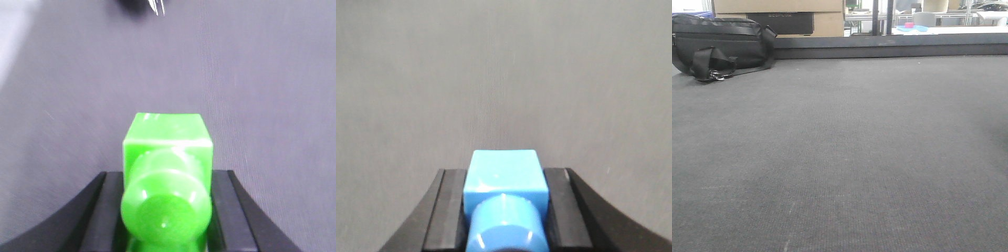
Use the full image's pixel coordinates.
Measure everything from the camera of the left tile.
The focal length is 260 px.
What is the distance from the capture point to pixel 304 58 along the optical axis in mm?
378

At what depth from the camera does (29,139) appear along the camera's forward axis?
0.983ft

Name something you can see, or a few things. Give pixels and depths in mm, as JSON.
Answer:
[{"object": "glossy green block", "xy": [168, 139], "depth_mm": 96}]

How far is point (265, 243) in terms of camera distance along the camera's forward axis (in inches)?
2.87

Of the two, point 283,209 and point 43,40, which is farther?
point 43,40

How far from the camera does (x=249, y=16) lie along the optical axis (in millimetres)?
424

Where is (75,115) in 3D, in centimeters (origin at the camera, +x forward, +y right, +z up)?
(31.8, -10.4, -0.1)

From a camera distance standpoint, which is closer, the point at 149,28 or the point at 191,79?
the point at 191,79

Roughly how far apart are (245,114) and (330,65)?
16.1 centimetres

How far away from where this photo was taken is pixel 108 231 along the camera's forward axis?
82 mm

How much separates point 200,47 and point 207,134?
30.6cm

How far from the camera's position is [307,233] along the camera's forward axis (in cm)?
25.1

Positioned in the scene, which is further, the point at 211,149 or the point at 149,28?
the point at 149,28

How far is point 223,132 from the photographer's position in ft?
1.01

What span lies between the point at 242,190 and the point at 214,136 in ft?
0.68

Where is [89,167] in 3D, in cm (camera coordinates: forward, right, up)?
(28.3, -7.7, -5.7)

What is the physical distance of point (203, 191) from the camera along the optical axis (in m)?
0.09

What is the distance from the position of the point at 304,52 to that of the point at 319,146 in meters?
0.16
